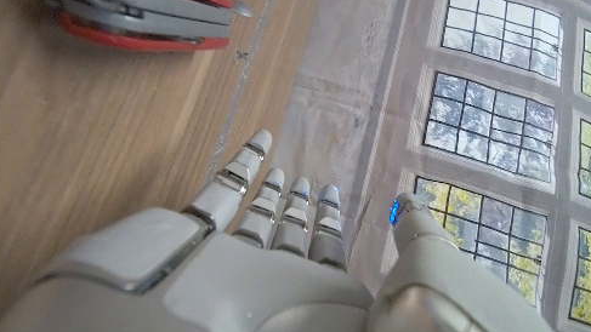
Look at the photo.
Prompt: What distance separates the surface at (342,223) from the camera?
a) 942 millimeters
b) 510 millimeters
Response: b

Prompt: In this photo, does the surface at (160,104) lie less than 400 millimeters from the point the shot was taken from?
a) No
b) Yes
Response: b

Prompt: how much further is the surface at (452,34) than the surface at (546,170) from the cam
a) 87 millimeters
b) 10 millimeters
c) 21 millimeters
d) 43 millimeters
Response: a

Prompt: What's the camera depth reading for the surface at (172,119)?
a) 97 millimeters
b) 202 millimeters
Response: b

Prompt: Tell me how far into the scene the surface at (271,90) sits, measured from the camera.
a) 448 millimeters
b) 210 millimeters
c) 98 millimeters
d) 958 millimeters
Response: a

